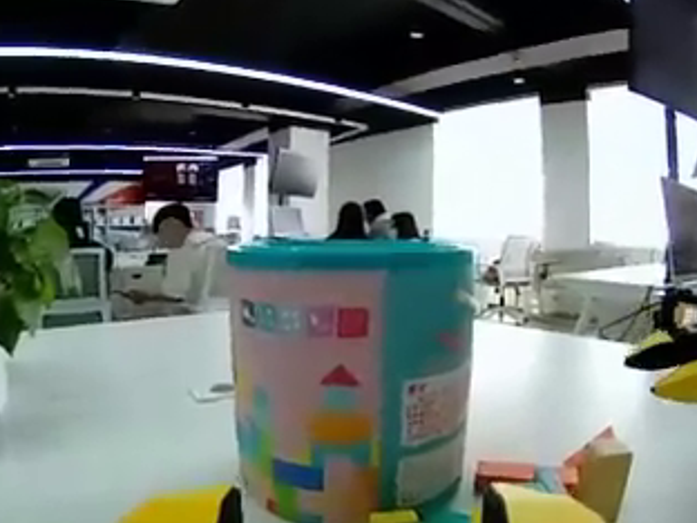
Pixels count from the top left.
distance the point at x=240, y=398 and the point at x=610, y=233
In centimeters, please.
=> 498.9 centimeters
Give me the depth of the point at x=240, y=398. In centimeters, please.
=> 34.6 centimeters
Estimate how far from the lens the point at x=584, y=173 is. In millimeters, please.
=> 4606 millimeters
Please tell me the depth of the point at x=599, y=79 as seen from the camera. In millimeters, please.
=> 4408 millimeters
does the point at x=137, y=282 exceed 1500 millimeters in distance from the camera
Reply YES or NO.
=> YES
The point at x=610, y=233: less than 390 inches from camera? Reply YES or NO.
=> YES
